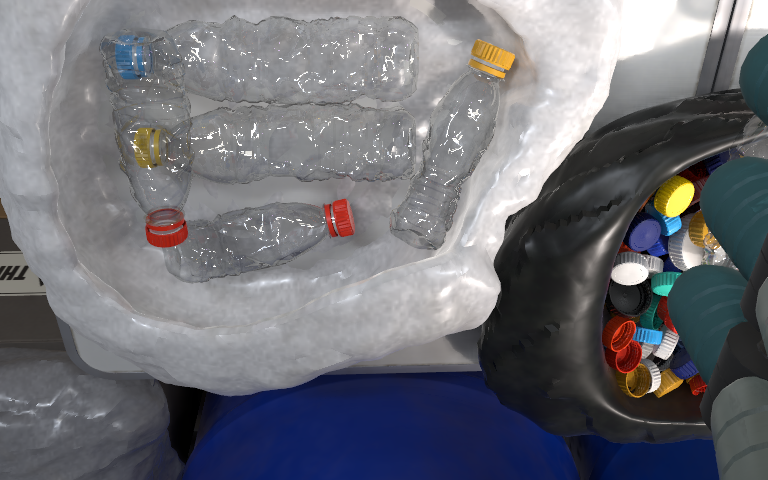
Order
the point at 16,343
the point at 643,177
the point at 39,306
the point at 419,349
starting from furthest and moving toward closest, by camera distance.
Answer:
the point at 39,306 → the point at 16,343 → the point at 419,349 → the point at 643,177

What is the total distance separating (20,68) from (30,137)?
0.156 ft

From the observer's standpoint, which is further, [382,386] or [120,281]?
[382,386]

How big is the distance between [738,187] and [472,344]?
1.908ft

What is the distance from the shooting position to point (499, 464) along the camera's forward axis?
84.2cm

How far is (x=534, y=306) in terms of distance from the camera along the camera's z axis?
0.620m

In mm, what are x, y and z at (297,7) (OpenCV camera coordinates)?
(-67, -180, 568)

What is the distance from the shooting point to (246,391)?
627mm

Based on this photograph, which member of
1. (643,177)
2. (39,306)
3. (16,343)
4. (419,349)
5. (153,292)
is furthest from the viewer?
(39,306)

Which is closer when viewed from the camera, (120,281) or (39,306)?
(120,281)

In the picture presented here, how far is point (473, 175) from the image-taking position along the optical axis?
599 mm

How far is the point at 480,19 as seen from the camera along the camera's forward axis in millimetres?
573

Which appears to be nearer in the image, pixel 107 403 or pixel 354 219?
pixel 354 219

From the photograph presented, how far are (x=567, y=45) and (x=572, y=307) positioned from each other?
21.3 centimetres

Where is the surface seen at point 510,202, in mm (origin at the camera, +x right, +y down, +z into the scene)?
(98, -29, 568)

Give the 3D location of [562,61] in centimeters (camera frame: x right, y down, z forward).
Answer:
(13.2, -13.2, 54.4)

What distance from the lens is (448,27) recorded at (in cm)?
58.2

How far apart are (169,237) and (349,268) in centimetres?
18.4

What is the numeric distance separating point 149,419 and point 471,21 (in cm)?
57.0

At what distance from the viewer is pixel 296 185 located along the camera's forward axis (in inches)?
25.72

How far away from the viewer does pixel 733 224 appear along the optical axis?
0.189 metres

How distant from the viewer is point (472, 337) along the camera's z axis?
2.485ft

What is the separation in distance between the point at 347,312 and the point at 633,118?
11.45 inches
